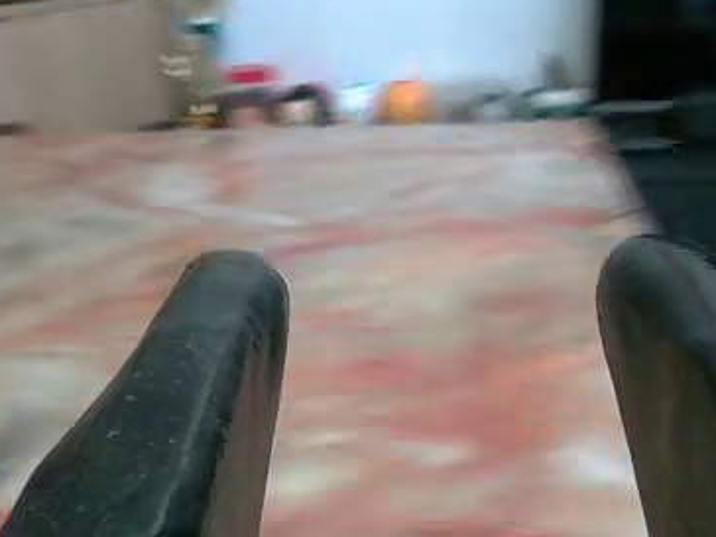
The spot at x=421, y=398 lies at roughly 388mm from the camera.
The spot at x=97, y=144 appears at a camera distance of 979mm.
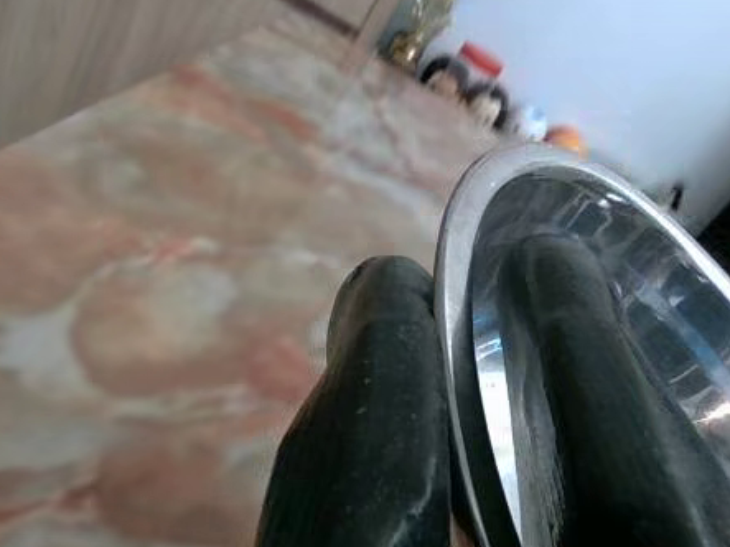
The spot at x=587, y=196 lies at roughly 154mm from the camera.
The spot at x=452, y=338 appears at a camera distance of 81mm.
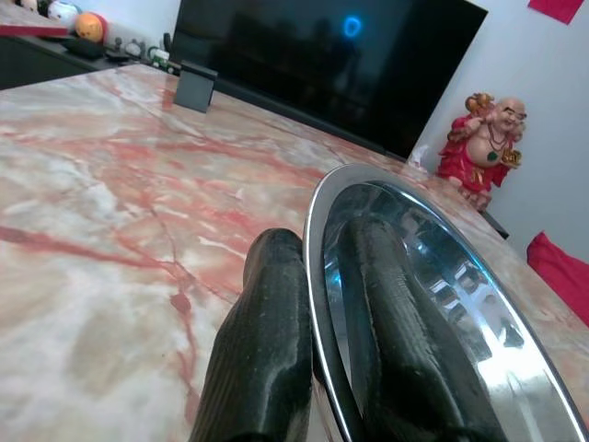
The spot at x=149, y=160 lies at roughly 464mm from the camera.
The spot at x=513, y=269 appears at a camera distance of 623mm.
